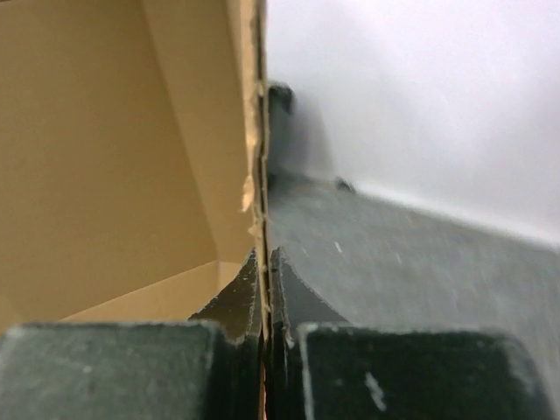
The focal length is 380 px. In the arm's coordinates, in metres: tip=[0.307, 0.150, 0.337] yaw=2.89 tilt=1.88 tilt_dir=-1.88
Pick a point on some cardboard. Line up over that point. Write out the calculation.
Cardboard: at (85, 122)
Where the gripper would land: below the picture
Gap right in the picture ≈ -0.126 m
Gap up in the picture ≈ 0.137 m
Picture right, in the arm's axes = (cos(yaw), sin(yaw)) = (cos(2.89), sin(2.89)) = (-0.969, 0.249)
Picture up, in the arm's axes = (-sin(yaw), cos(yaw)) = (-0.249, -0.969)
Move = gap right * picture right + gap up * picture up = -0.126 * (-0.969, 0.249) + 0.137 * (-0.249, -0.969) = (0.088, -0.164) m
New position = tip + move = (0.307, 0.150) + (0.088, -0.164) = (0.395, -0.014) m
Distance to move = sqrt(0.088^2 + (-0.164)^2) = 0.186 m
Lined up before moving (within 0.02 m)? 0.186 >= 0.02, so no
